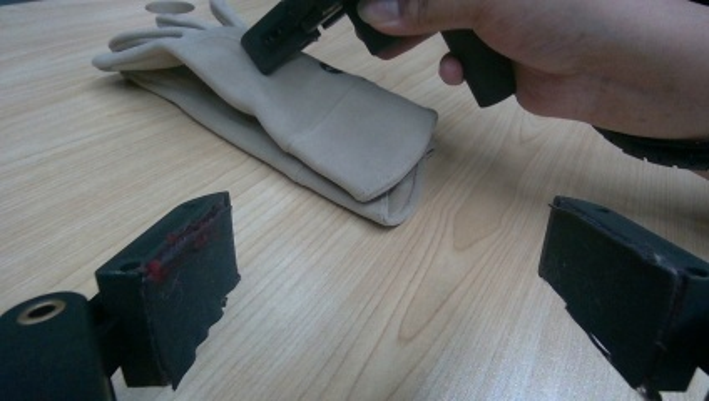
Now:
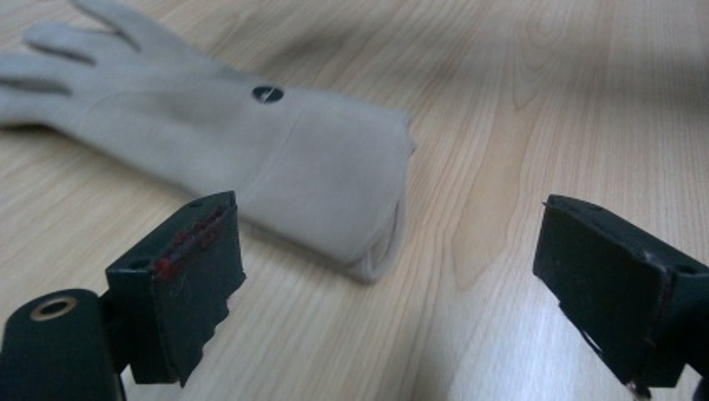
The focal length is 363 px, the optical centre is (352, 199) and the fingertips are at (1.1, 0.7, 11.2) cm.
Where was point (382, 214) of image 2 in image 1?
[399, 169]
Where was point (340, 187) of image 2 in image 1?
[371, 145]
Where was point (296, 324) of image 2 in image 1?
[320, 246]
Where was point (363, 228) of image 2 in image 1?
[382, 175]
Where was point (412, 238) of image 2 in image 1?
[422, 208]
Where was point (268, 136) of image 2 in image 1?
[323, 96]
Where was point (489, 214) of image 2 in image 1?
[488, 205]
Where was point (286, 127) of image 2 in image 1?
[339, 93]
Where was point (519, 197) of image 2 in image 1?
[514, 199]
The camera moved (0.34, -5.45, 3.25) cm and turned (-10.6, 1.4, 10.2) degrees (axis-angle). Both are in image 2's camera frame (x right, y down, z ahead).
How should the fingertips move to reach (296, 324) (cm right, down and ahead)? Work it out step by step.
Match in image 1: (320, 246)
Lens distortion: small
Without the rotation = (320, 246) rotated by (10.6, -1.4, -10.2) degrees = (314, 185)
Parallax in y = 185 - 324 = -139 px
Pixels from centre = 185 - 199 = -14 px
Depth = (focal length · move down - pixels from centre · move ahead) / parallax = (363 · (-5.45) - (-14) · 3.25) / (-139) = (-1978.35 - (-45.5)) / (-139) = -1932.85 / (-139) = 13.9 cm
Right of the camera = (x - centre x) · depth / focal length = (296 - 352) · 13.9 / 363 = -2.1 cm
Down from the camera = (y - centre y) · depth / focal length = (324 - 199) · 13.9 / 363 = 4.8 cm
From the fingertips = (right, down, depth) - fingertips = (-2.1, 4.8, 13.9) - (1.1, 0.7, 11.2) = (-3.2, 4.1, 2.7) cm
Between the fingers? no
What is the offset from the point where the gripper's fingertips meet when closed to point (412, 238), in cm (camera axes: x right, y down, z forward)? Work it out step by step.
Match in image 1: (422, 208)
Lens distortion: small
Without the rotation = (422, 208) rotated by (10.6, -1.4, -10.2) degrees = (408, 129)
Parallax in y = 129 - 238 = -109 px
Pixels from centre = 129 - 199 = -70 px
Depth = (focal length · move down - pixels from centre · move ahead) / parallax = (363 · (-5.45) - (-70) · 3.25) / (-109) = (-1978.35 - (-227.5)) / (-109) = -1750.85 / (-109) = 16.1 cm
Right of the camera = (x - centre x) · depth / focal length = (412 - 352) · 16.1 / 363 = 2.7 cm
Down from the camera = (y - centre y) · depth / focal length = (238 - 199) · 16.1 / 363 = 1.7 cm
From the fingertips = (right, down, depth) - fingertips = (2.7, 1.7, 16.1) - (1.1, 0.7, 11.2) = (1.6, 1.0, 4.9) cm
Between the fingers? no
